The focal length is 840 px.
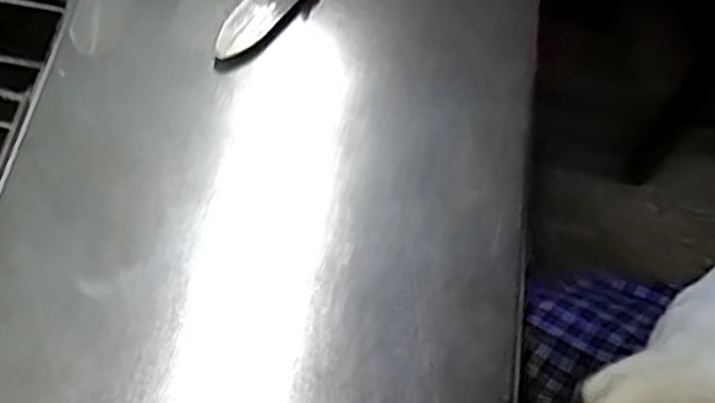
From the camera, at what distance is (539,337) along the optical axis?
1.777 feet

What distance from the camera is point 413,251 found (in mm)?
372

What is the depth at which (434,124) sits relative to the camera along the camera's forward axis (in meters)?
0.400

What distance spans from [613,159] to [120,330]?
99.2 centimetres

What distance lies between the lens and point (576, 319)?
550 millimetres

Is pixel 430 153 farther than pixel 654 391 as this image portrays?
Yes

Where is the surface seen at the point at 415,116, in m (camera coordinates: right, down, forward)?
(0.027, -0.041, 0.400)

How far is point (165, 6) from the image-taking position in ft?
1.375

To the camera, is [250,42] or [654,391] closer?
[654,391]

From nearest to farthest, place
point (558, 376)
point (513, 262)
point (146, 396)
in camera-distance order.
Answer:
point (146, 396)
point (513, 262)
point (558, 376)

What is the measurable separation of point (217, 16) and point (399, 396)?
205 mm

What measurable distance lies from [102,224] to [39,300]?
1.64 inches

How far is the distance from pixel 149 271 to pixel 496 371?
15.0cm

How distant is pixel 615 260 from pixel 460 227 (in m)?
0.866

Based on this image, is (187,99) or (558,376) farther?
(558,376)

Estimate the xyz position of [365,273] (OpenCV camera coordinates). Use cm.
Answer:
(0.2, 3.0, 36.5)

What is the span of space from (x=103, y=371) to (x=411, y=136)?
0.566ft

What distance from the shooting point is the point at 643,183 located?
1220 mm

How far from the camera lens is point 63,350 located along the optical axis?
339mm

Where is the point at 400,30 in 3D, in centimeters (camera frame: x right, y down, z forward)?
(2.1, -8.7, 42.2)

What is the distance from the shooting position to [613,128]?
120.9 centimetres

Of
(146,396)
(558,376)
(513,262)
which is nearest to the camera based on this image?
(146,396)

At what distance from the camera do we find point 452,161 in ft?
1.293
